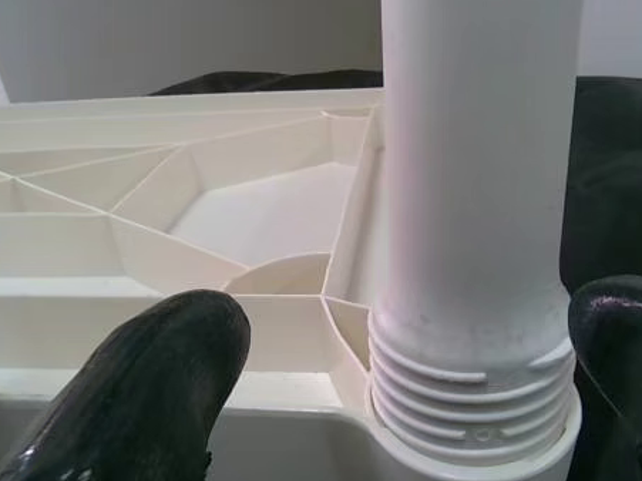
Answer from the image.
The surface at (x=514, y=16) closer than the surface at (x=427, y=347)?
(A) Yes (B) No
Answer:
(A) Yes
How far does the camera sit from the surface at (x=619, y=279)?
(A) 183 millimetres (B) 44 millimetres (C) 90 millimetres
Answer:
(C) 90 millimetres
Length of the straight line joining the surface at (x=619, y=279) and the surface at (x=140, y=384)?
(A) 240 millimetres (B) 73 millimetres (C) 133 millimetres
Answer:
(B) 73 millimetres
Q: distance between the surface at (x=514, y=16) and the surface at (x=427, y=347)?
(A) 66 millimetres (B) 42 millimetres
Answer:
(A) 66 millimetres
